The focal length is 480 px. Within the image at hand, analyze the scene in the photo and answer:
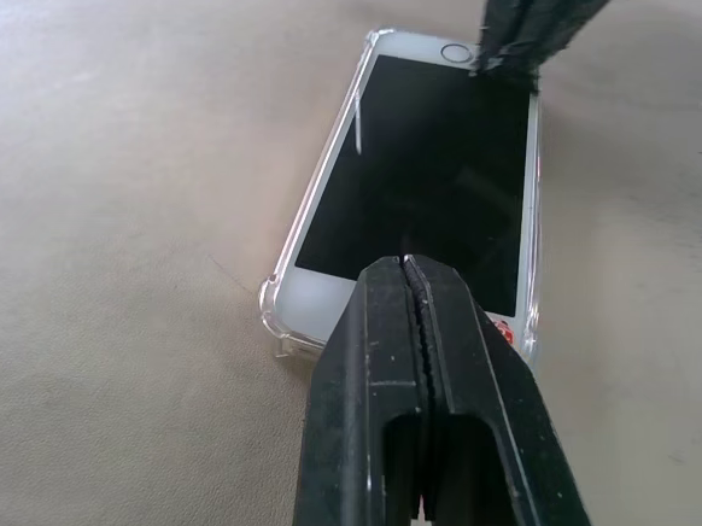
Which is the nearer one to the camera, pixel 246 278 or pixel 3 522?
pixel 3 522

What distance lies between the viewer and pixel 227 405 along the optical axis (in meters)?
0.095

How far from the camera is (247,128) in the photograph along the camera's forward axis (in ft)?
0.457

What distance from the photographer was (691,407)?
100 millimetres

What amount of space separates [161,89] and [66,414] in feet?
0.324

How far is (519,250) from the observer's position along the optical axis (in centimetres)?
11.7

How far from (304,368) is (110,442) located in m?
0.039

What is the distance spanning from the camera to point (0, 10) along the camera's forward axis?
6.37 inches

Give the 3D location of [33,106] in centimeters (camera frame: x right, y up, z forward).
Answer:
(-9.3, 4.6, 13.9)

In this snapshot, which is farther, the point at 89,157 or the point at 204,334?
the point at 89,157

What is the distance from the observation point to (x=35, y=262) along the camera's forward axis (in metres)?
0.110

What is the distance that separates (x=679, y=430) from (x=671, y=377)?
12 millimetres

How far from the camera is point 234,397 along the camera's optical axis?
9.6cm

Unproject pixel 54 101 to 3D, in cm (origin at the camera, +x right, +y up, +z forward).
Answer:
(-8.8, 4.8, 14.0)

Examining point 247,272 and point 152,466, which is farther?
point 247,272

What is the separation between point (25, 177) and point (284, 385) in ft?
0.295

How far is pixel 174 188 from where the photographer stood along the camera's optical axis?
125 millimetres
